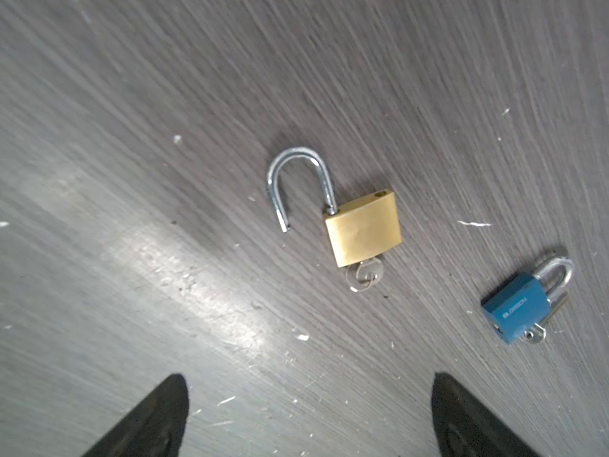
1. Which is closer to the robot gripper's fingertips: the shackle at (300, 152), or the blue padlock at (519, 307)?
shackle
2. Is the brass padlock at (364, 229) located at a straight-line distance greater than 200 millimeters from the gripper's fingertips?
Nope
